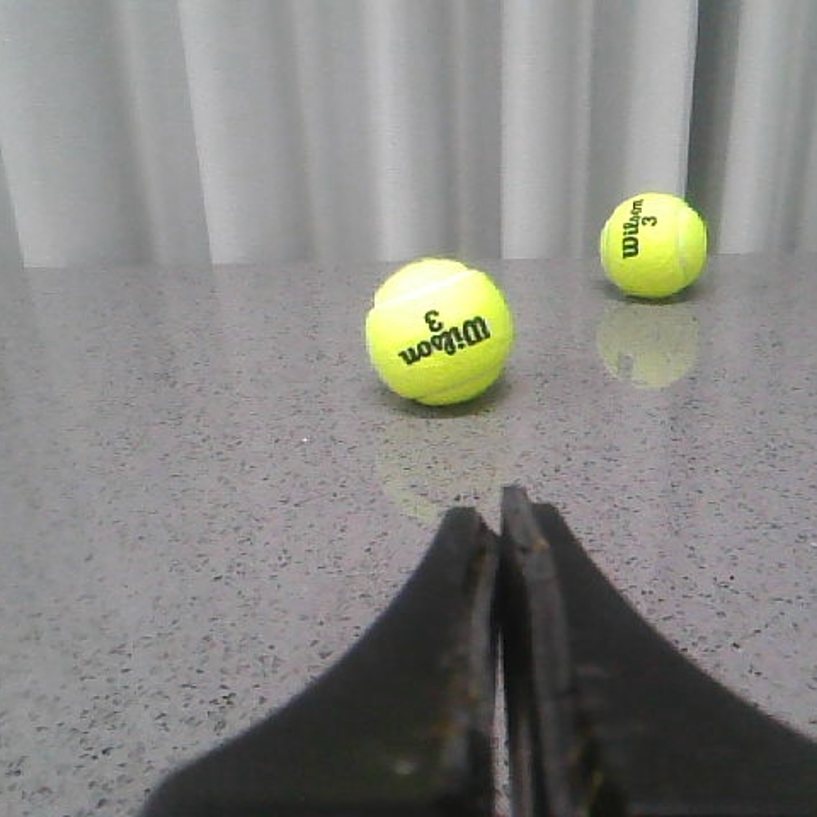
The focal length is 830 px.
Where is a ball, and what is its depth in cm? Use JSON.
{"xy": [438, 332], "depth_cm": 36.5}
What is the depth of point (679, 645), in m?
0.239
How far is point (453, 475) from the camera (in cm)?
33.5
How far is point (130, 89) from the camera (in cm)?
64.0
